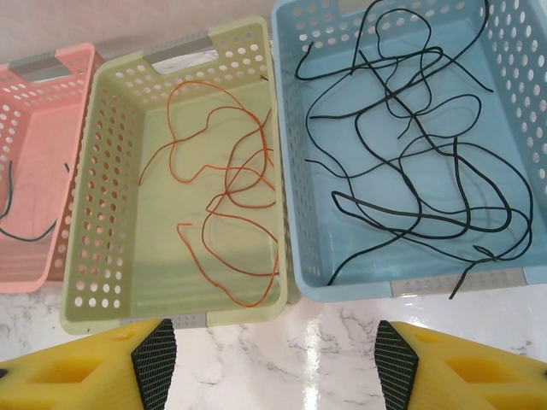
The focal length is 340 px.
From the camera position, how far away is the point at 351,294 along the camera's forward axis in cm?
23.1

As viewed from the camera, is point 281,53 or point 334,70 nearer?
point 281,53

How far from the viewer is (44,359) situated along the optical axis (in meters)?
0.068

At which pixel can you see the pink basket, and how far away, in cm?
[51, 77], 45.2 cm

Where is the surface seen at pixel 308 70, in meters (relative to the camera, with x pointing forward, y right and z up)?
(0.393, 0.041, 0.161)

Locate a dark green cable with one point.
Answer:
[31,240]

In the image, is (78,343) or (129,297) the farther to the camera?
(129,297)

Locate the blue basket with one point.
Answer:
[296, 196]

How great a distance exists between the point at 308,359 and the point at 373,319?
0.068m

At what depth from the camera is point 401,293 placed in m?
0.223

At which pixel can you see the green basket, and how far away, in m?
[107,196], 0.368 m

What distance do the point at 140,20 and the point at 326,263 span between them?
0.415 metres

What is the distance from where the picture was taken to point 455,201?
30.5 centimetres

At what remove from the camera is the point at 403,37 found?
14.44 inches

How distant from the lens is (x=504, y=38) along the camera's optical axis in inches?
11.78

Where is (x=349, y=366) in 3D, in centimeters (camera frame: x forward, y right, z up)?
(29.2, 6.6, -13.8)

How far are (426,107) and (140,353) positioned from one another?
0.350 m

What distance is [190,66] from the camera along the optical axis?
396 millimetres

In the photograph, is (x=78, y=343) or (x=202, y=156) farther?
(x=202, y=156)

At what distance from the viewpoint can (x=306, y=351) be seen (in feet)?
1.004

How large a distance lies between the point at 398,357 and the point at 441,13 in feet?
1.267
